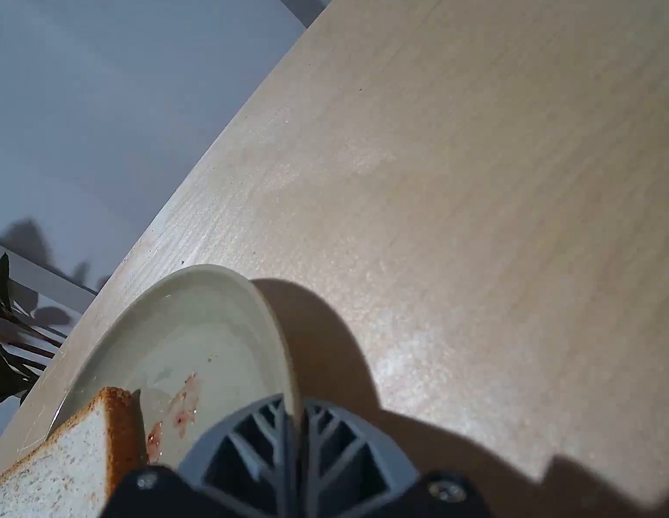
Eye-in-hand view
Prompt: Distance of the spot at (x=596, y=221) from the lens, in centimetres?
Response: 10.4 cm.

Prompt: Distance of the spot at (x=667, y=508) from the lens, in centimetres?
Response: 6.5 cm.

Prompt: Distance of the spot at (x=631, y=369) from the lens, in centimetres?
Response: 8.2 cm.

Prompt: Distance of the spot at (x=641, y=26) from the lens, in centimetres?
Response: 12.2 cm.

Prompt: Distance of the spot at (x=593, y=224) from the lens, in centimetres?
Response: 10.4 cm.

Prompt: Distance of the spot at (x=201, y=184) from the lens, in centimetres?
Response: 31.2 cm.

